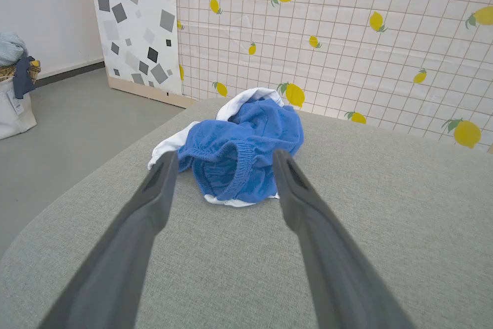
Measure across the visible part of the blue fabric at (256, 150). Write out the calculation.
True size: about 13.6 cm
Edges: (194, 177), (302, 131)
Size in the image = sqrt((302 - 194)^2 + (177 - 131)^2) = 117 px
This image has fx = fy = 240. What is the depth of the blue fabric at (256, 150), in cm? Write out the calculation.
Depth = focal length * true size / size in the image = 240 * 13.6 / 117 = 27.9 cm
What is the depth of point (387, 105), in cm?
85.1
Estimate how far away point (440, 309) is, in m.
0.185
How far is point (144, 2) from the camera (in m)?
1.110
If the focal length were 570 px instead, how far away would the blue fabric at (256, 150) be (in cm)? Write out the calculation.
Depth = focal length * true size / size in the image = 570 * 13.6 / 117 = 66.3 cm
